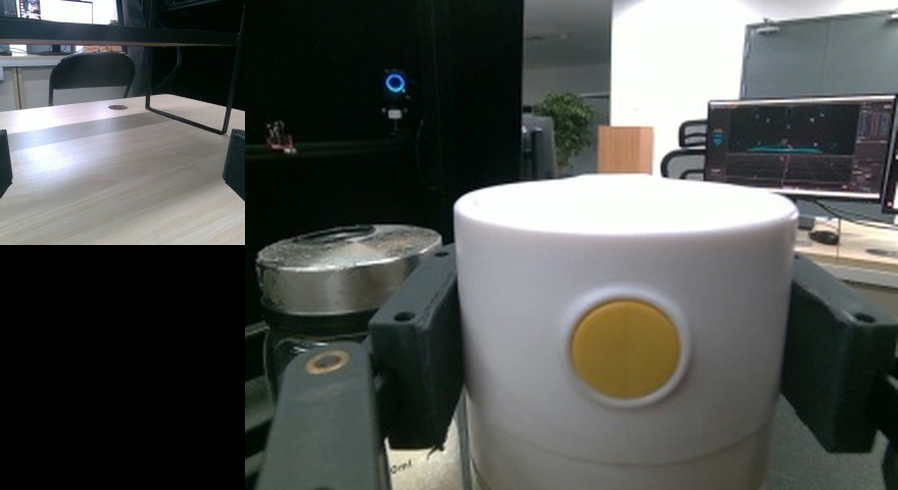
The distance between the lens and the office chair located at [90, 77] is 110 cm.
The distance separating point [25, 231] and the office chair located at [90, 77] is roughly 96 cm.
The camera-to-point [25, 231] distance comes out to 21 cm.
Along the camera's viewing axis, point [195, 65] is 158 cm out.
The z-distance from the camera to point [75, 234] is 21 cm.
